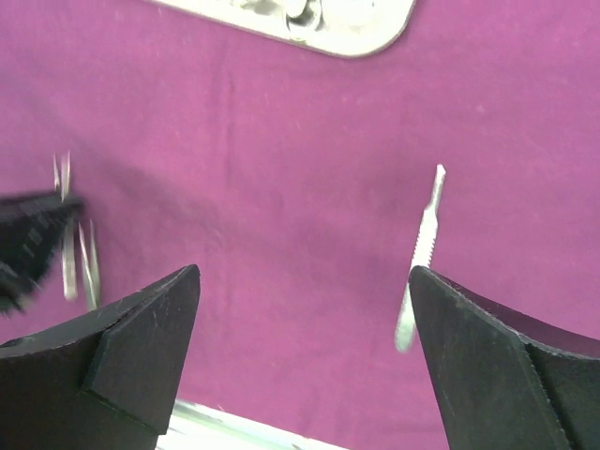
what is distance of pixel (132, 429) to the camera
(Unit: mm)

92

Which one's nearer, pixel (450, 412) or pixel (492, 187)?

pixel (450, 412)

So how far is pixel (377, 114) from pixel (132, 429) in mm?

213

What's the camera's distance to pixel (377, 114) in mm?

239

